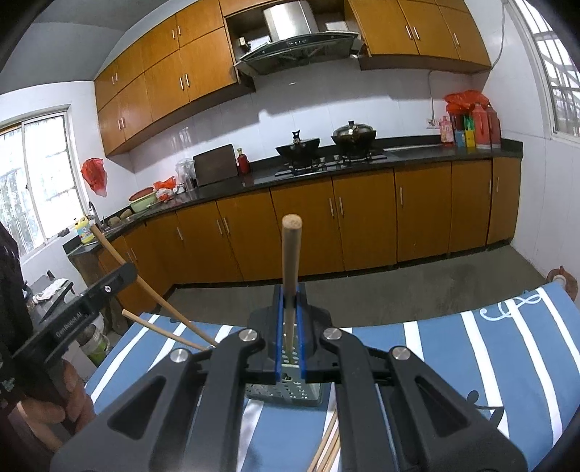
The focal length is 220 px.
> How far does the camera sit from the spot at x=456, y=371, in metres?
The depth is 0.234 metres.
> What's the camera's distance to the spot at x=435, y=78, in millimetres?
About 1214 millimetres.
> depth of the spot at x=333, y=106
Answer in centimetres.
It's about 151.9 centimetres away.
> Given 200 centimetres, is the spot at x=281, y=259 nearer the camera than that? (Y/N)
Y
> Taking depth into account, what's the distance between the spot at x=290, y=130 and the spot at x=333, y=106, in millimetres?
~405 millimetres
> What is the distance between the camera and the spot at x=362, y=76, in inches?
It's 53.8 inches away.
